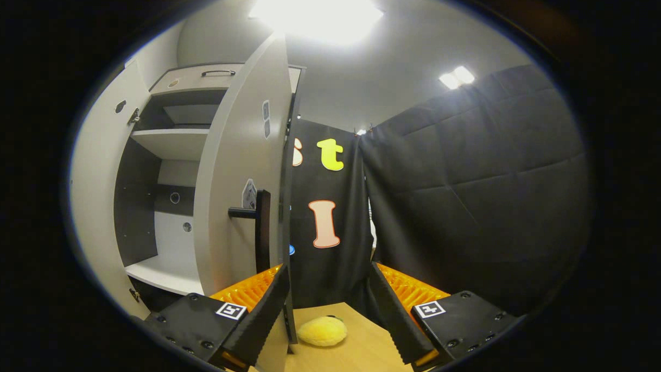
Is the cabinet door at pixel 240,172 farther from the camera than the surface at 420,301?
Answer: Yes
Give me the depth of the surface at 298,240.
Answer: Approx. 84.9 cm
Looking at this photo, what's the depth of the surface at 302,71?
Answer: Approx. 45.6 cm
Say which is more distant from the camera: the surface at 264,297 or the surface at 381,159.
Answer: The surface at 381,159
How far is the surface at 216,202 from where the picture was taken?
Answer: Approx. 11.8 cm
